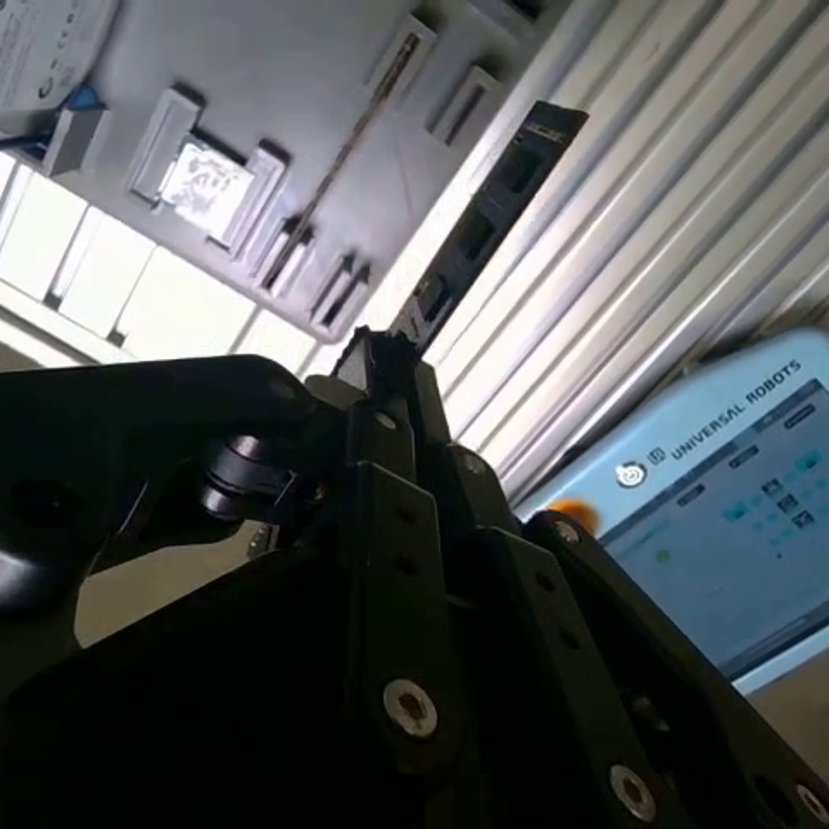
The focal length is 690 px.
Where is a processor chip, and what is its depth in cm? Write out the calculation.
Pixel: (206, 185)
Endpoints: (171, 168), (239, 209)
Size in pixels = √((239 - 171)² + (209 - 168)²) = 79 px
Actual size ≈ 3.7 cm
Depth = focal length × actual size / size in pixels = 690 × 3.7 / 79 = 32.3 cm
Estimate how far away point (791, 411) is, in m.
0.37
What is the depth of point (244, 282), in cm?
36.5
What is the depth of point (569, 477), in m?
0.39
